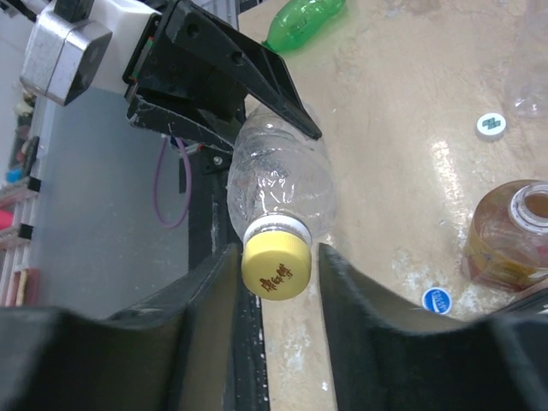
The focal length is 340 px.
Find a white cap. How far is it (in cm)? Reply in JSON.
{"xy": [490, 126], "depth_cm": 37.9}
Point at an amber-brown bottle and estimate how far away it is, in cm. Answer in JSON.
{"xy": [505, 257], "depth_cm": 22.6}
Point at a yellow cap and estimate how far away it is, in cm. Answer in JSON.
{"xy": [276, 259], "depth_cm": 13.3}
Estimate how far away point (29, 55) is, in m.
0.166
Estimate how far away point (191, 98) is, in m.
0.251
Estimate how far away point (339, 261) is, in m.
0.118
